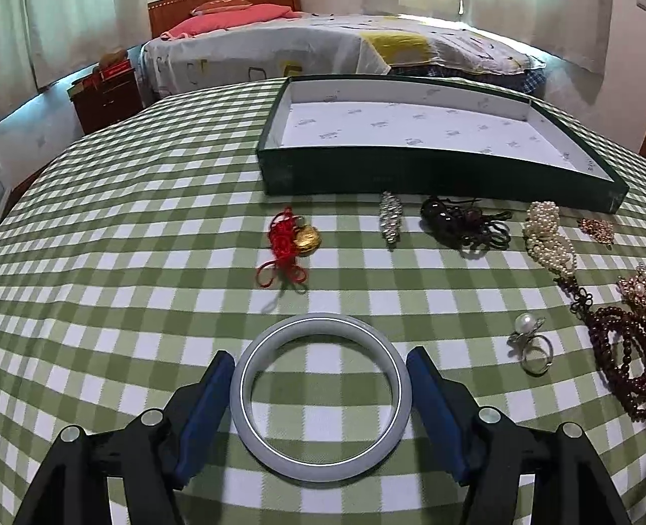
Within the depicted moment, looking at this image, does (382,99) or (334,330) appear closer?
(334,330)

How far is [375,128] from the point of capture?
0.278m

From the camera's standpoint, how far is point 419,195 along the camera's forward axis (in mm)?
203

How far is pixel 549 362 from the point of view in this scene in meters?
0.114

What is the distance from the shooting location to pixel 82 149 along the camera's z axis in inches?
13.25

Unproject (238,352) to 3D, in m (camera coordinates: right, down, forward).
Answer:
(-0.037, 0.039, 0.128)

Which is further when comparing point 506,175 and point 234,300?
point 506,175

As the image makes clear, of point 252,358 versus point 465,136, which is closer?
point 252,358

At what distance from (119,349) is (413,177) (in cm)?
20.1

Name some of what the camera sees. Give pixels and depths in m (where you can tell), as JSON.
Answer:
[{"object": "pearl ring", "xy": [530, 342]}, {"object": "pale grey-green bangle", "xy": [321, 400]}, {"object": "silver clip", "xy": [390, 214], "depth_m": 0.178}, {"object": "green tray", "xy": [442, 177], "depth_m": 0.190}, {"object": "pearl strand", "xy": [548, 239]}]

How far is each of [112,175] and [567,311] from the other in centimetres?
40.0

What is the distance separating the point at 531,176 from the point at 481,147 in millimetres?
92

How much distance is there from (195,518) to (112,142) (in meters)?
0.440

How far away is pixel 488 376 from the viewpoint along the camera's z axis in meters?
0.115

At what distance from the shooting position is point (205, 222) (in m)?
0.190

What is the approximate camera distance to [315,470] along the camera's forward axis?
0.291 ft

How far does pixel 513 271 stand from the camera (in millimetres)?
154

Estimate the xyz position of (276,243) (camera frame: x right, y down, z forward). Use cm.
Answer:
(-2.4, -1.0, 15.7)
